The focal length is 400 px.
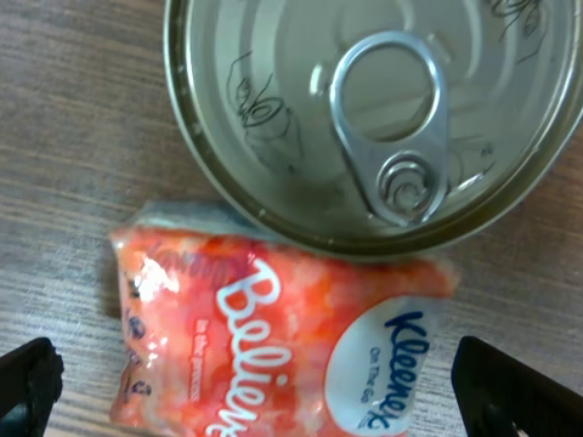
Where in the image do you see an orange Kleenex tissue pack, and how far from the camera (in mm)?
(281, 334), 77 mm

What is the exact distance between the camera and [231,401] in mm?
79

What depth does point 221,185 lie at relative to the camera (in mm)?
72

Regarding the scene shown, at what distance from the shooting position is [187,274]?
0.07m

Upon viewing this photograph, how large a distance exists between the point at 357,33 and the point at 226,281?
0.05 meters

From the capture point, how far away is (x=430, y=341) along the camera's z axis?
83mm

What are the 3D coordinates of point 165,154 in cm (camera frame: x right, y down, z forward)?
(-3.3, -1.7, 10.1)

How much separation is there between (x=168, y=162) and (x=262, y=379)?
5.9cm

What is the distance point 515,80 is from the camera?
75mm

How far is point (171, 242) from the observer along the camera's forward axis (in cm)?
7.5

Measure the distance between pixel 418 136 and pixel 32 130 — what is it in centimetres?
9.3

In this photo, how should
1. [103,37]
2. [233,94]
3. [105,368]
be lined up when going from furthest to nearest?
[105,368], [103,37], [233,94]

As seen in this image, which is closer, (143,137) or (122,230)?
(122,230)

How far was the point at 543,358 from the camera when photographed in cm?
12.9

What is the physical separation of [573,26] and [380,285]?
0.06 m

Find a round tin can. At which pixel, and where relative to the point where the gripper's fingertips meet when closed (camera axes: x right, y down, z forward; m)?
(384,115), offset (0.026, -0.053, -0.021)

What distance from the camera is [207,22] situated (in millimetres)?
68

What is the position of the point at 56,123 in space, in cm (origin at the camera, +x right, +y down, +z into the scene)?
(-6.0, -2.5, 9.6)

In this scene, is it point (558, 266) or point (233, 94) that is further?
point (558, 266)
